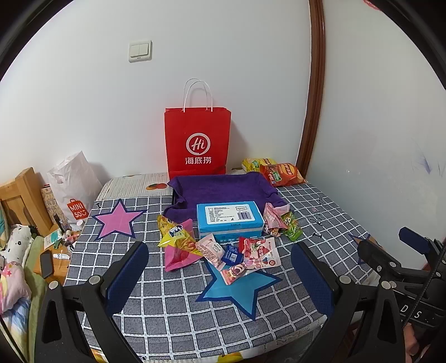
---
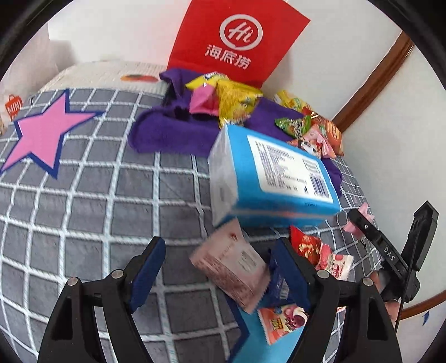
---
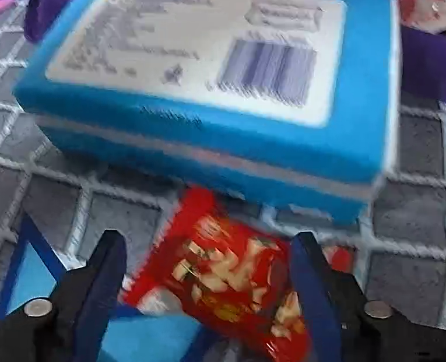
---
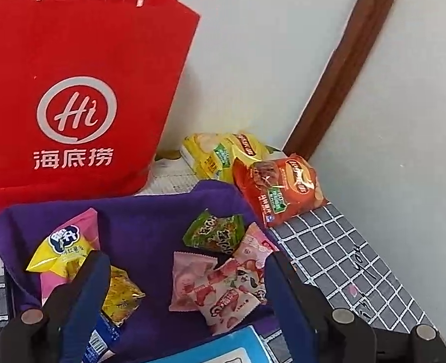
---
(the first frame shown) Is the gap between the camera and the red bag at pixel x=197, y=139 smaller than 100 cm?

Yes

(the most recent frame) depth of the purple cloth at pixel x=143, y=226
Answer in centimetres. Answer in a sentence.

The purple cloth at pixel x=143, y=226 appears at a camera distance of 38.4 cm.

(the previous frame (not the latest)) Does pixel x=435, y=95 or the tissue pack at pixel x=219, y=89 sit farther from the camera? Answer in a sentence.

Ranking pixel x=435, y=95 and the tissue pack at pixel x=219, y=89 by depth, the farther comes out as pixel x=435, y=95.

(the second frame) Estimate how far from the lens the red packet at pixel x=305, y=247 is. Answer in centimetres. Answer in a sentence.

Measured from the camera, the red packet at pixel x=305, y=247 is 16.8 cm away.

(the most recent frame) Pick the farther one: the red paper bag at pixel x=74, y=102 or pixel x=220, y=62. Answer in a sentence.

Out of the red paper bag at pixel x=74, y=102 and pixel x=220, y=62, the one further from the camera is pixel x=220, y=62.

